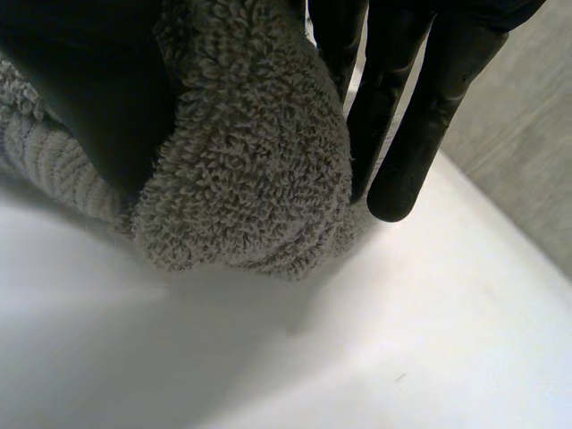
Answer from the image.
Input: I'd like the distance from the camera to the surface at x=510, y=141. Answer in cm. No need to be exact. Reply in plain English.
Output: Roughly 58 cm.
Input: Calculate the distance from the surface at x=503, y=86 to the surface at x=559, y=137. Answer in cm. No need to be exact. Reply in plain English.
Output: Around 12 cm, point to point.
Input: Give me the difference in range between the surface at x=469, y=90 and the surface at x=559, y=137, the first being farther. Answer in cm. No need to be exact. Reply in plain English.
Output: 9 cm behind.
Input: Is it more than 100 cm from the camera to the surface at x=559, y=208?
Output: no
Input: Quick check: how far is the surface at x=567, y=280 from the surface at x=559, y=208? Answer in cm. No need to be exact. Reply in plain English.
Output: Straight line: 11 cm.
